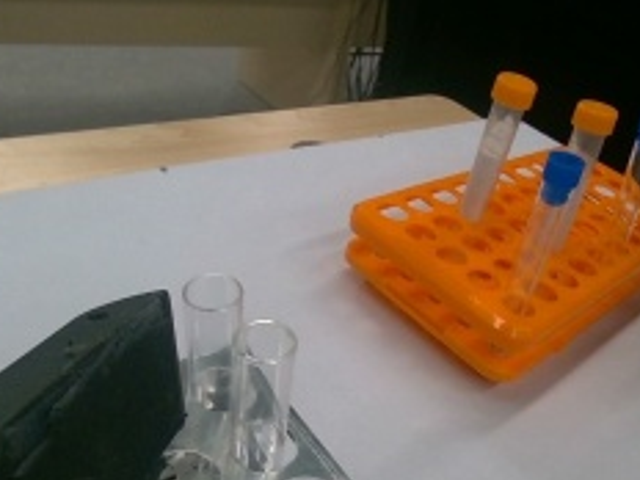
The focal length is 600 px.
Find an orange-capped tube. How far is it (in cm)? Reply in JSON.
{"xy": [514, 89], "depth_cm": 29.7}
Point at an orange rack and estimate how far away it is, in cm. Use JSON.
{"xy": [437, 260], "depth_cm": 30.5}
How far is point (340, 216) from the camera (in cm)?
40.8
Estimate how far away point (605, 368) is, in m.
0.352
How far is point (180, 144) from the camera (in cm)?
47.1
